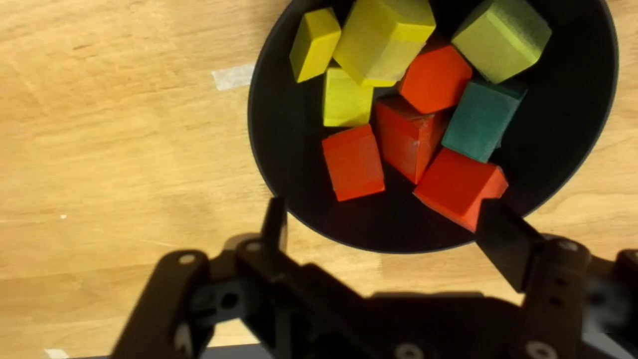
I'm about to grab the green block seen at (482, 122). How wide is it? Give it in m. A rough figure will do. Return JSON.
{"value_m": 0.03}
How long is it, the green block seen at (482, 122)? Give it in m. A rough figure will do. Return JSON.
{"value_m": 0.04}
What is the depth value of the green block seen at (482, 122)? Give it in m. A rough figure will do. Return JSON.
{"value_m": 0.20}
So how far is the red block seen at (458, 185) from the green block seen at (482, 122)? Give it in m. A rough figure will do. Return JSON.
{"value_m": 0.04}
